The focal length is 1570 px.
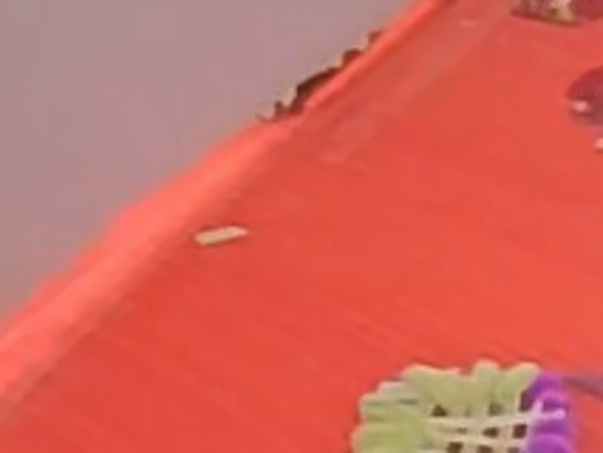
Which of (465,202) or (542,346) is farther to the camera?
(465,202)

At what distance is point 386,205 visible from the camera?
0.495m

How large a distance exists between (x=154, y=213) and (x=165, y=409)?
0.076 m

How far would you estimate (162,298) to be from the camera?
0.480m

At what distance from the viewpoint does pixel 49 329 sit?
471 millimetres

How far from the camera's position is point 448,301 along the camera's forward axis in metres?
0.463

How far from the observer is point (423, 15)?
55.8cm

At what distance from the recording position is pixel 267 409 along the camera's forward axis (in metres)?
0.443

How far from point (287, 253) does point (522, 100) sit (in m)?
0.099

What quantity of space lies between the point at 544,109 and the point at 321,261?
0.097 m

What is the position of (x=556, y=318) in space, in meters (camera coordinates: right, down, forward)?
(0.073, 0.027, 0.449)

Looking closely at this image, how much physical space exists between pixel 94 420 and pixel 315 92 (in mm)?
143

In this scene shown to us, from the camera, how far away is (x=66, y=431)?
1.471 ft

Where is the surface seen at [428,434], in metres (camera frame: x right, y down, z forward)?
(0.033, 0.054, 0.410)

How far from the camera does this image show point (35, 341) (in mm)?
468

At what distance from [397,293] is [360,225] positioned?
0.104 feet

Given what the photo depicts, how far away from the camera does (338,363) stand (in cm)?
45.1

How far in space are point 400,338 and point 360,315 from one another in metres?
0.015

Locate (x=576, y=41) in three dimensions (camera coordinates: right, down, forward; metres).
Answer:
(0.095, -0.064, 0.541)
